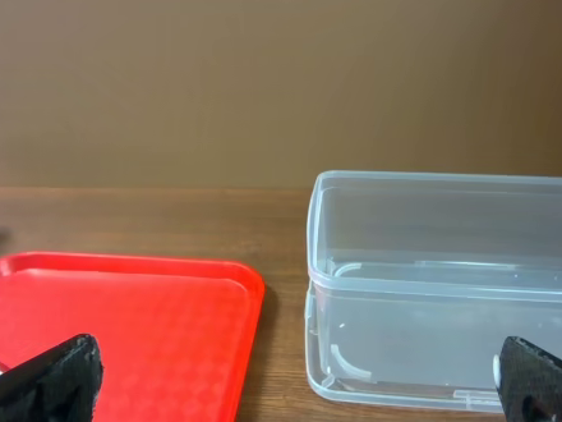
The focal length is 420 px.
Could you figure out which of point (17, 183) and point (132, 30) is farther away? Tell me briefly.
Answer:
Point (17, 183), I'd say.
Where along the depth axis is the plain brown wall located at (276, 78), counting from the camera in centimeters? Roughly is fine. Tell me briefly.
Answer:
About 55 cm from the camera.
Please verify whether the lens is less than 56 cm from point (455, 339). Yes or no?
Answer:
yes
